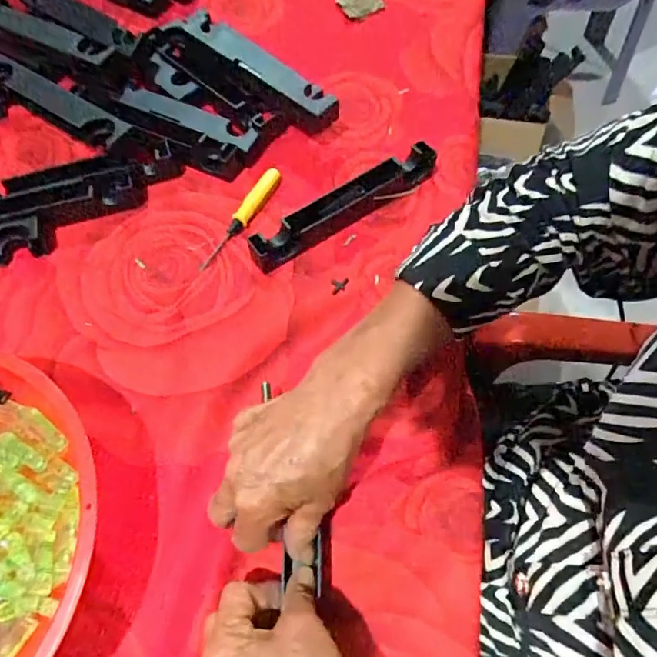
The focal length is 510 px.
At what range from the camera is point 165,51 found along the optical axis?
0.560m

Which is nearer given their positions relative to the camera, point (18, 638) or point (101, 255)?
point (18, 638)

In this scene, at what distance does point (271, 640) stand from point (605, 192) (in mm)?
300

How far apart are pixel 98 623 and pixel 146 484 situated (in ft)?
0.288

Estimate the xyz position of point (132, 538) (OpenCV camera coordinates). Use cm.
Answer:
(-13.4, 14.3, 35.1)

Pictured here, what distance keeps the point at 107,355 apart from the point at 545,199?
338mm

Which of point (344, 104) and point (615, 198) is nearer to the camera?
point (615, 198)

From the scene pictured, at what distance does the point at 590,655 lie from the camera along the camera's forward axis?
261 millimetres

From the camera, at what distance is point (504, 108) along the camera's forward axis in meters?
1.091

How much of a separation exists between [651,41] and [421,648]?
1671mm

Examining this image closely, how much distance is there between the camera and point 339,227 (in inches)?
18.81

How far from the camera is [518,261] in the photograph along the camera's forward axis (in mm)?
311

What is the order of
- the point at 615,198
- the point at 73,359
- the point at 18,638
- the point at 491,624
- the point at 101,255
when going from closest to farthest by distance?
1. the point at 615,198
2. the point at 18,638
3. the point at 491,624
4. the point at 73,359
5. the point at 101,255

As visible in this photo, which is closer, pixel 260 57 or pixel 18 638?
pixel 18 638

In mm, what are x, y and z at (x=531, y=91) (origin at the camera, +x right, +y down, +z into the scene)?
(420, -492, 1065)

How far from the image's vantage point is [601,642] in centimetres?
25.8

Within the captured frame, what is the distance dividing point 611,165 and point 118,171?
407 mm

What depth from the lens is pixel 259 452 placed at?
292mm

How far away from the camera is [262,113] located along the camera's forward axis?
1.680 ft

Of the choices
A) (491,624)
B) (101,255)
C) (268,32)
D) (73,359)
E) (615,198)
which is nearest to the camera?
(615,198)

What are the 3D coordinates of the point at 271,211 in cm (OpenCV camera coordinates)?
(-5.4, -11.2, 49.4)

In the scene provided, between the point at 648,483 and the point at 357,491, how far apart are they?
0.603ft

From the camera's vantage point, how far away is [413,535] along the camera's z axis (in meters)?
0.351
